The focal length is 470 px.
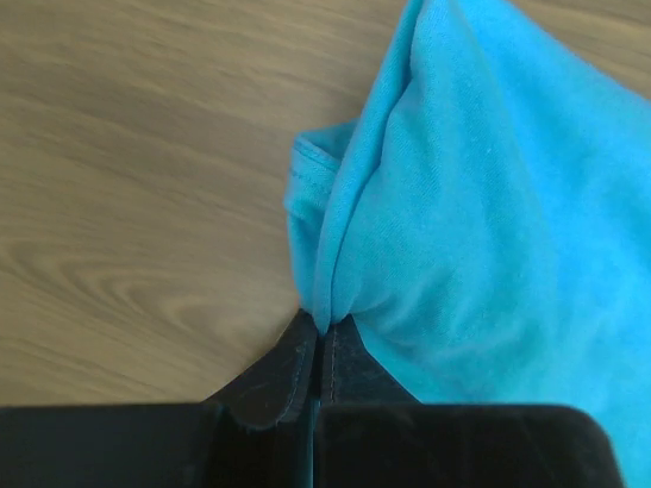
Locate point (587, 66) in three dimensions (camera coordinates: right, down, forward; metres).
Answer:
(0.081, -0.055, 0.142)

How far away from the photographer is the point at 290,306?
17.8 centimetres

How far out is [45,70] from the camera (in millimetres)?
173

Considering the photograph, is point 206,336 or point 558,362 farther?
point 206,336

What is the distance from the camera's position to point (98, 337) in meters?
0.192

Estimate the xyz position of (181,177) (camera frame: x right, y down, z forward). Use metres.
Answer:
(-0.052, -0.024, 0.173)

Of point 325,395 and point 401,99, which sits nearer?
point 325,395

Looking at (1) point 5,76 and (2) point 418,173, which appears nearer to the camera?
(2) point 418,173

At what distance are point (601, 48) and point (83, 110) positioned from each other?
17.7 cm

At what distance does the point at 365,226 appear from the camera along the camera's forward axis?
0.480 feet

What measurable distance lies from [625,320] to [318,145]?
0.120m

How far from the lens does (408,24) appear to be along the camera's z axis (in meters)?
0.145

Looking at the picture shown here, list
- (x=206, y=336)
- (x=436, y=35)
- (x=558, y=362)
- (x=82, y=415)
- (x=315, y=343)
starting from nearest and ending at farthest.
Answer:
1. (x=82, y=415)
2. (x=315, y=343)
3. (x=436, y=35)
4. (x=558, y=362)
5. (x=206, y=336)

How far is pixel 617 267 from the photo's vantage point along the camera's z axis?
149mm

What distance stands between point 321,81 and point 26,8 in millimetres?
107

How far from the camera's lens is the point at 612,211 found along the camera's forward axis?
145 millimetres

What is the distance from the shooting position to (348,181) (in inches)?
5.71

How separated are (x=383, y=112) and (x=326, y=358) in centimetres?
8.4

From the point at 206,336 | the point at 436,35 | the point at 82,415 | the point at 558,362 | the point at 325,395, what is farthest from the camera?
the point at 206,336

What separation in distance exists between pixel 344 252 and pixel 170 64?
9.0 cm

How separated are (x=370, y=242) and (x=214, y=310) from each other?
2.85 inches

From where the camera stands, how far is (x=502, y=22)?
0.142 m

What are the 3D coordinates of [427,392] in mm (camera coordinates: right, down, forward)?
(37, 53, 163)
